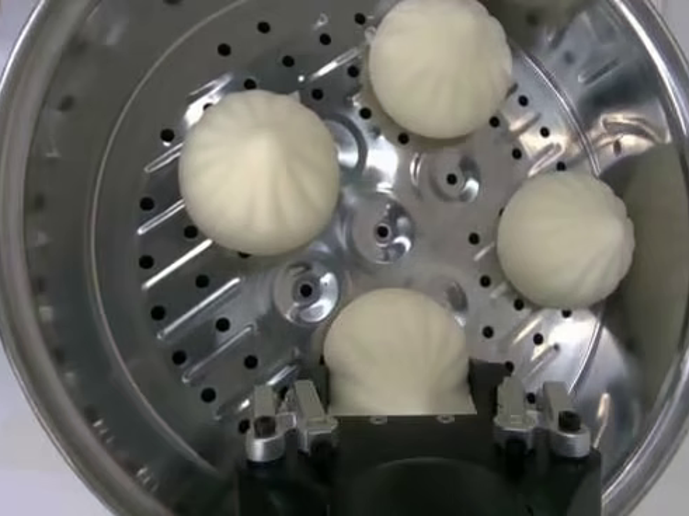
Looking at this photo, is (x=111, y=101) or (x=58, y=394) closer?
(x=58, y=394)

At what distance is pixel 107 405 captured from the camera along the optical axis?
0.18 meters

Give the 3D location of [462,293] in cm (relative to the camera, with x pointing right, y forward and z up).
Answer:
(6.5, 25.1, -2.0)

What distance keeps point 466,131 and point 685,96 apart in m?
0.10

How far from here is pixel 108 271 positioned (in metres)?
0.22

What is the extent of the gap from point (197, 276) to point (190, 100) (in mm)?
90

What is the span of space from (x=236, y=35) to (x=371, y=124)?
8.3 centimetres

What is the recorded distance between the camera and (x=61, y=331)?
0.18 meters

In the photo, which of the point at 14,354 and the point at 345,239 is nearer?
the point at 14,354

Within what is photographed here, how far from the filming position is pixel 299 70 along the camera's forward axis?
25.2cm

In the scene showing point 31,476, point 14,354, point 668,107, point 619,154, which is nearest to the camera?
point 14,354

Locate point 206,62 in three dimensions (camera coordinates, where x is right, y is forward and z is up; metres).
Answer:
(-0.070, 0.244, 0.100)

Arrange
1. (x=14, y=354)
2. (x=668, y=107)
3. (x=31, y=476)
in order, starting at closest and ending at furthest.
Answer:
(x=14, y=354)
(x=668, y=107)
(x=31, y=476)

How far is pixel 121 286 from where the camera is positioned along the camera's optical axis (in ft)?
0.73

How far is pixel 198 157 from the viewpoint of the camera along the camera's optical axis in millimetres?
195

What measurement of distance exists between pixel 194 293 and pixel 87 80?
0.328 ft

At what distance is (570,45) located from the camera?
0.24m

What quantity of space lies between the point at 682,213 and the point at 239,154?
0.682 ft

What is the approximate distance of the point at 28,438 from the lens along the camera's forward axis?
1.135 ft

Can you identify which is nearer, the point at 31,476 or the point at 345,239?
the point at 345,239

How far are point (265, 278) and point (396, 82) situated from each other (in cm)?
11.6

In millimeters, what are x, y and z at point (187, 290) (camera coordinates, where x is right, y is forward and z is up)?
(-75, 228, -16)

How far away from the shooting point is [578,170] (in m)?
0.26
